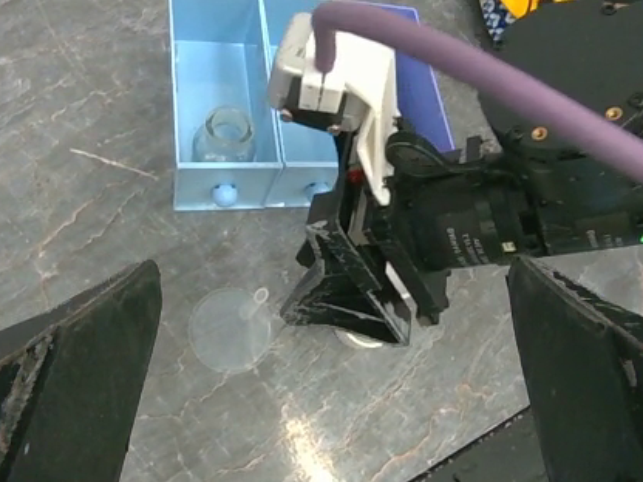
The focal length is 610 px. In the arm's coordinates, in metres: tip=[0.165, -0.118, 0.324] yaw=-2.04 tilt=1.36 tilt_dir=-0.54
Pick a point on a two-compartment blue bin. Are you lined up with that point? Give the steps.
Two-compartment blue bin: at (227, 31)
Spot straight below the gripper: (188, 421)
Gap right in the image ≈ -0.004 m
Gap up in the image ≈ 0.326 m
Image right, in the arm's axes = (cos(yaw), sin(yaw)) = (cos(-2.04), sin(-2.04)) = (-0.452, -0.892)
Image up, in the arm's axes = (-sin(yaw), cos(yaw)) = (0.892, -0.452)
Move = gap right × image right + gap up × image up = -0.004 × (-0.452, -0.892) + 0.326 × (0.892, -0.452) = (0.293, -0.144) m
Target = tip + move = (0.165, -0.118) + (0.293, -0.144) = (0.458, -0.262) m
Distance to move = √(0.293² + (-0.144)²) = 0.326 m
Lined up (within 0.02 m)? 0.326 ≥ 0.02, so no
